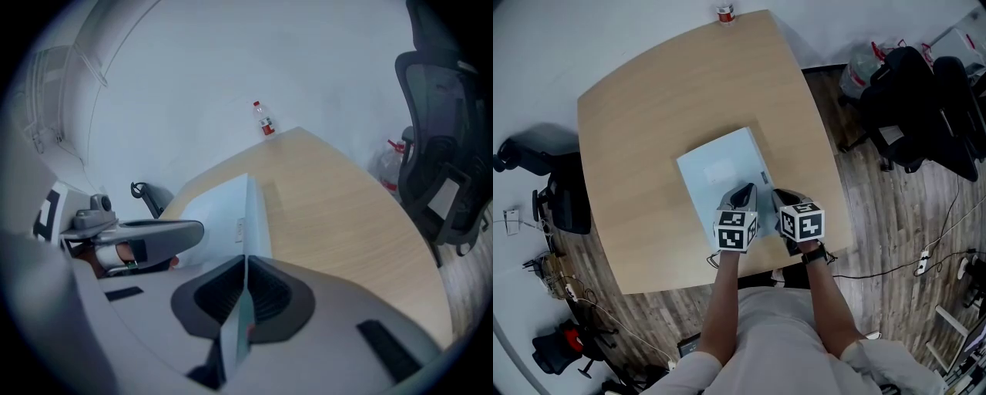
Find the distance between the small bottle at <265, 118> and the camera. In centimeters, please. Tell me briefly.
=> Roughly 56.3 centimeters from the viewpoint.
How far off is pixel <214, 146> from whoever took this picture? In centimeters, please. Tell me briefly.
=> 74.4 centimeters from the camera.
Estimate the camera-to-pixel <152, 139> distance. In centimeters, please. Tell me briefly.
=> I'd say 71.2 centimeters.
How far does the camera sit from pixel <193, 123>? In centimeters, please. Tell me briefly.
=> Depth: 64.6 centimeters.
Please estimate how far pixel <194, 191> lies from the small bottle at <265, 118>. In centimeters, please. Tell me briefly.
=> 58.3 centimeters or so.
